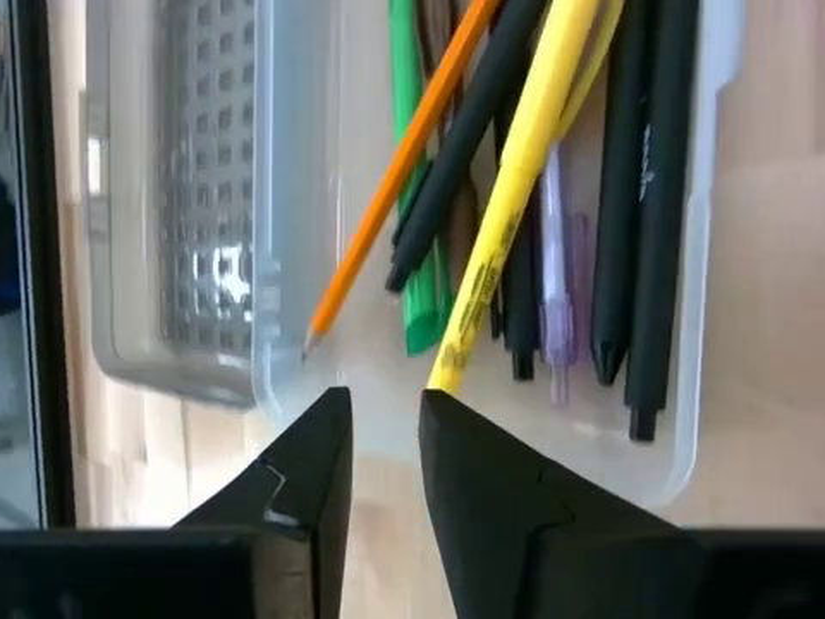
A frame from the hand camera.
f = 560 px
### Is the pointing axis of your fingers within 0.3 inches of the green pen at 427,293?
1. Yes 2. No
2. No

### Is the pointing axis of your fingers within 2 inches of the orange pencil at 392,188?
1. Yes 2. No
1. Yes

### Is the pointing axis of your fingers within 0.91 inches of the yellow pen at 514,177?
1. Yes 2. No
2. No

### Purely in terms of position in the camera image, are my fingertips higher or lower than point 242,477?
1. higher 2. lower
1. higher

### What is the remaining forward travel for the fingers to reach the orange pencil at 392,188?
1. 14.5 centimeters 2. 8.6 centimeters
2. 8.6 centimeters

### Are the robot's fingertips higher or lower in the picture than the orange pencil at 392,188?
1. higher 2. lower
2. lower

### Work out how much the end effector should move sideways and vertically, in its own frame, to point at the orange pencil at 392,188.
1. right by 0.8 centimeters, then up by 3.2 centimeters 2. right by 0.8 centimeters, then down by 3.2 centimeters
1. right by 0.8 centimeters, then up by 3.2 centimeters

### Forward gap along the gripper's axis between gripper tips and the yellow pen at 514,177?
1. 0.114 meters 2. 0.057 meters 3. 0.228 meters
2. 0.057 meters

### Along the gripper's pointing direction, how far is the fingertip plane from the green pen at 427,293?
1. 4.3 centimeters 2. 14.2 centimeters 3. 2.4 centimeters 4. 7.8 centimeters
4. 7.8 centimeters

